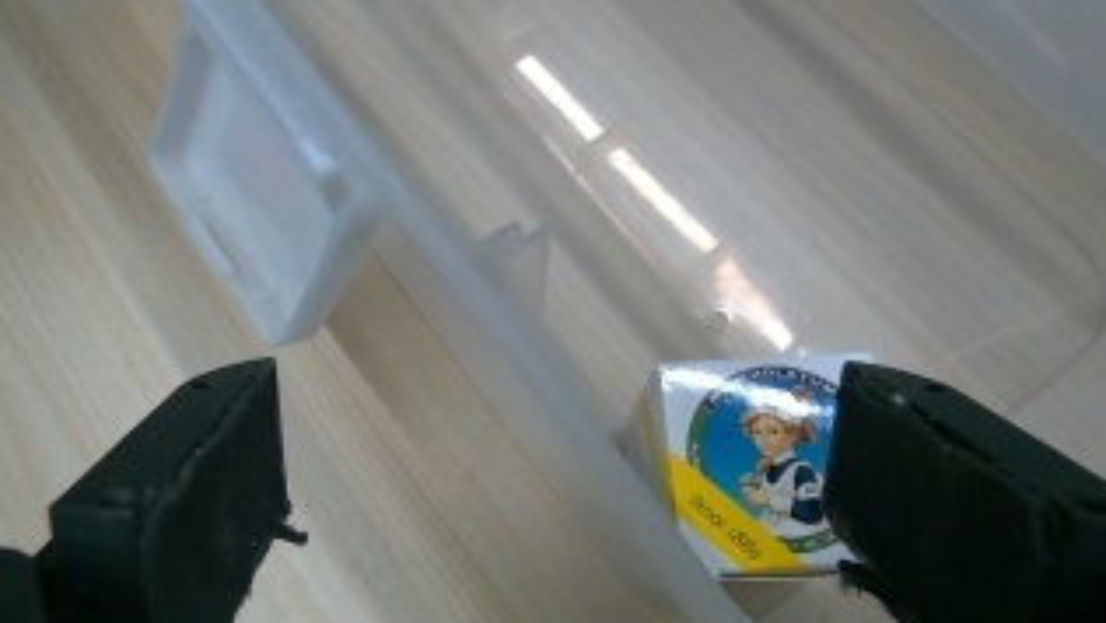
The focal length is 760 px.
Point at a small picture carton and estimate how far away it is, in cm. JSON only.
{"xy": [747, 474], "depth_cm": 14.9}
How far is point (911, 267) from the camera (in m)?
0.235
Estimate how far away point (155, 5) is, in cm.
27.8
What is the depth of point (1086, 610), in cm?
6.5
